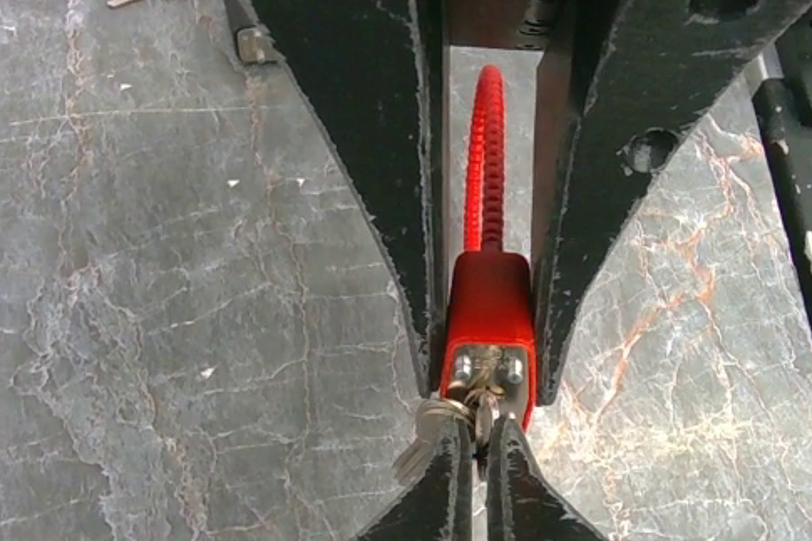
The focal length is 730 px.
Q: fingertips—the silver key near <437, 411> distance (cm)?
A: 1.1 cm
